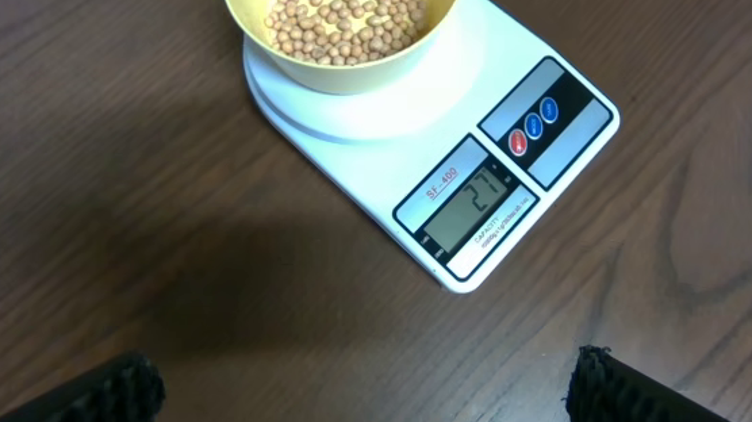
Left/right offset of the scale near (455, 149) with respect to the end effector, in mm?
Right by 50 millimetres.
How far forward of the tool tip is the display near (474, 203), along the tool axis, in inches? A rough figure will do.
6 inches.
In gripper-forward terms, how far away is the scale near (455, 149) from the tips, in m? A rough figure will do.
0.17 metres.
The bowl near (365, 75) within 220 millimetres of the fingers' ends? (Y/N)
Y.
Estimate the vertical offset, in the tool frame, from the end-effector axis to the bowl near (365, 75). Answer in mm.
Up by 45 millimetres.
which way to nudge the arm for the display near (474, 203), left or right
Right.
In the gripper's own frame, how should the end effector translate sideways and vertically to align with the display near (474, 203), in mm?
Right by 59 millimetres, down by 26 millimetres.
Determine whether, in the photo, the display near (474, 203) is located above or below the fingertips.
Above.
